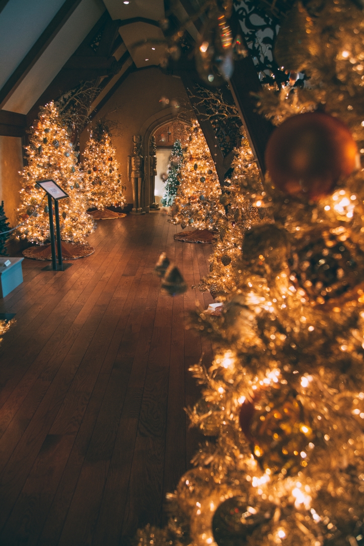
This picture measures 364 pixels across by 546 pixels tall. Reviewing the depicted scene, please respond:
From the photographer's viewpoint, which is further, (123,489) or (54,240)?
(54,240)

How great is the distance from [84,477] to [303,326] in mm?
1590

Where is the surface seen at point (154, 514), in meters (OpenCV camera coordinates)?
(-0.13, 1.11, 1.81)

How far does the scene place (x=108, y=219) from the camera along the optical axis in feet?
32.4

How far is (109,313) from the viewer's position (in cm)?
409

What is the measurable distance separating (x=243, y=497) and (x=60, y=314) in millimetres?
3248

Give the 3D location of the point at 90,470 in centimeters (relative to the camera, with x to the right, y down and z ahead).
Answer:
(-48, 104, 206)

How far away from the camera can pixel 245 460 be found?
122 centimetres

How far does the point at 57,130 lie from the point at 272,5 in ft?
18.7

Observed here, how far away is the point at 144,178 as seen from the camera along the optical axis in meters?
10.9

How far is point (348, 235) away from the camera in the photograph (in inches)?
36.0

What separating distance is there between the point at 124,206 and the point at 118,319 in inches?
286

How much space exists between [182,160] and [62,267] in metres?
4.77

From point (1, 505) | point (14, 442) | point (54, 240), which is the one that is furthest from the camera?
point (54, 240)

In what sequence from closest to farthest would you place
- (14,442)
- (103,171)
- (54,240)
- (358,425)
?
(358,425) → (14,442) → (54,240) → (103,171)

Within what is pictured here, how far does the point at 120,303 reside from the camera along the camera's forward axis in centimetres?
439

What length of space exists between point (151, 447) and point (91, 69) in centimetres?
616

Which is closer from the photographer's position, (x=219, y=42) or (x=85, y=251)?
(x=219, y=42)

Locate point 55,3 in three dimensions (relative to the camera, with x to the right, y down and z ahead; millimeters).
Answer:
(-1397, -2971, 4344)

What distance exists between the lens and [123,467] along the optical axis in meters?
2.09

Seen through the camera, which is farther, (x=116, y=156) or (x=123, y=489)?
(x=116, y=156)

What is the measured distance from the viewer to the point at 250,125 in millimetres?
1740

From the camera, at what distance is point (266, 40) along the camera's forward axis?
165 centimetres
